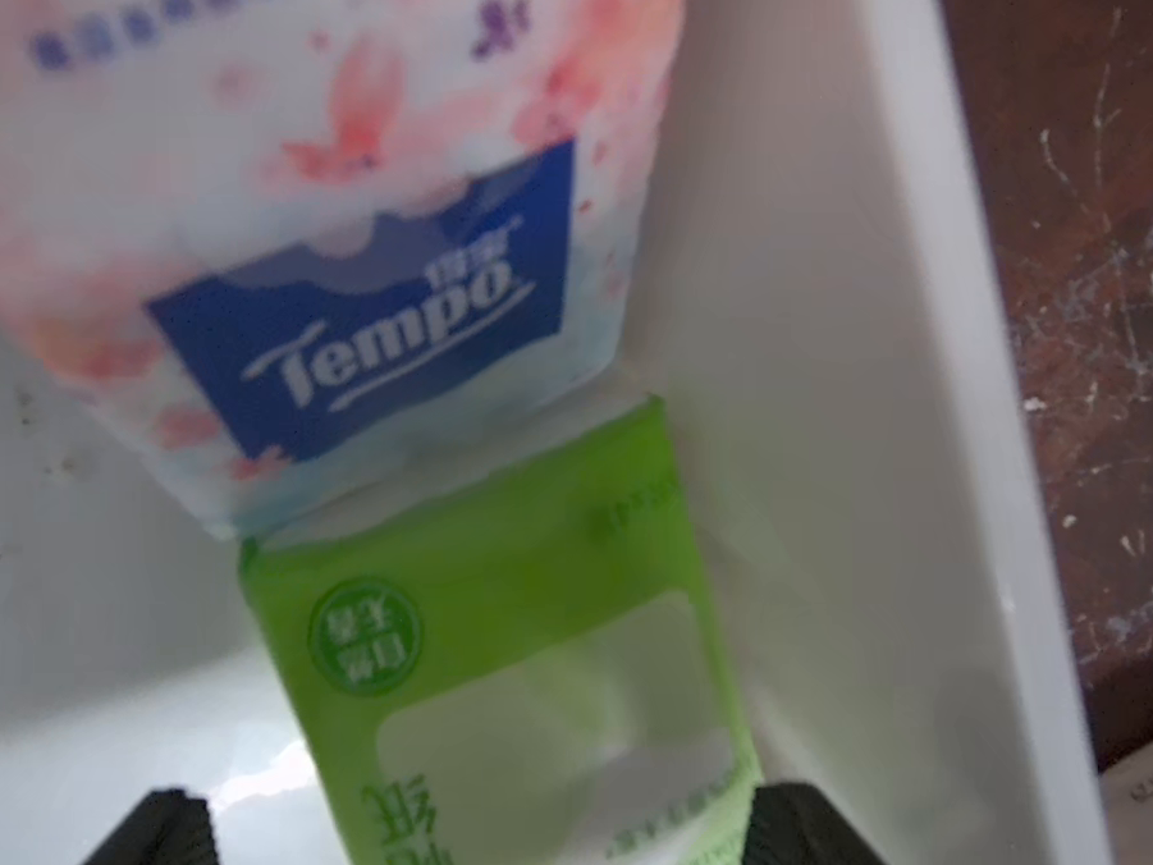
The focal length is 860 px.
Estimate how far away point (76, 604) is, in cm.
11.3
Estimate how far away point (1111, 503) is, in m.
0.151
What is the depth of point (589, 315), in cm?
8.7
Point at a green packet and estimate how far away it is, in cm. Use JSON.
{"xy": [497, 644], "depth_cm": 9.4}
